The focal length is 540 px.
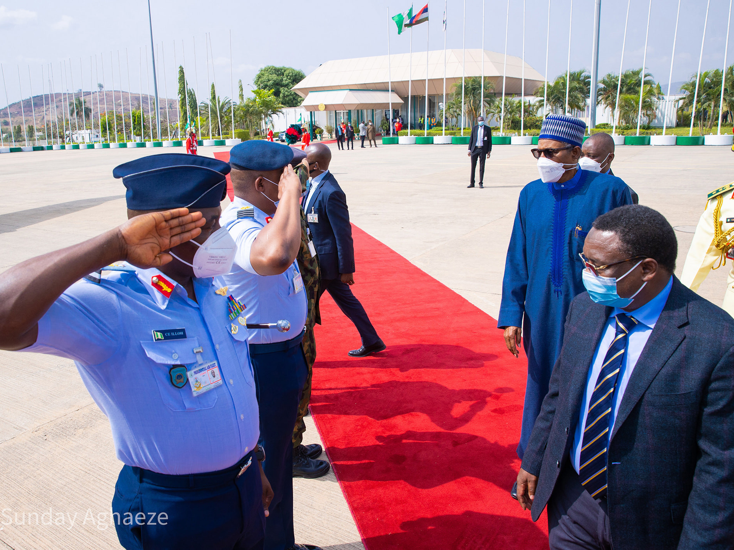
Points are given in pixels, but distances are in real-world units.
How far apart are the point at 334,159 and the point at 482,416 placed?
861 inches

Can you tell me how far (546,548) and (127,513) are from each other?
211cm

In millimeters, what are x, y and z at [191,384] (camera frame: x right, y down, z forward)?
(-502, 314, 1526)

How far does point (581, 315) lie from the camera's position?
2.02 meters

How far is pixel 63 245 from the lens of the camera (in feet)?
29.7

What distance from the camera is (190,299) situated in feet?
5.39

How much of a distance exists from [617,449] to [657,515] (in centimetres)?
23

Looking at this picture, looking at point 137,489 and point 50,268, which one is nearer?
point 50,268

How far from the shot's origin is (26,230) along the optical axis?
34.5 ft

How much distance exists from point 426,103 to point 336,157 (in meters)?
12.5

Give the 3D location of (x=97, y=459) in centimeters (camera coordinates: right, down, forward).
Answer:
(-173, 119, 342)

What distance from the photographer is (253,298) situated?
2.52m

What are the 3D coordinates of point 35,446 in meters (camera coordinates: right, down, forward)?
(-2.21, 1.14, 3.54)

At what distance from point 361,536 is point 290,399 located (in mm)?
926

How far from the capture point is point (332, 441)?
3.77 m

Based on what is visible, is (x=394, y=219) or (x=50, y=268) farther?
(x=394, y=219)

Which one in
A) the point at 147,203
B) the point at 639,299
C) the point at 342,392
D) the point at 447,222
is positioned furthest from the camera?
the point at 447,222

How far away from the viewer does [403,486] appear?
3266 millimetres

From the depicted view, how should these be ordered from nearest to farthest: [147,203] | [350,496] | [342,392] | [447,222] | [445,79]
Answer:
[147,203], [350,496], [342,392], [447,222], [445,79]

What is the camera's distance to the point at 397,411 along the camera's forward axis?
13.5ft

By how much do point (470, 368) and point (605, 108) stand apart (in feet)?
154

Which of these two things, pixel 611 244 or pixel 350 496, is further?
pixel 350 496

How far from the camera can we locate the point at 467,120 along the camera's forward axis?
4601cm
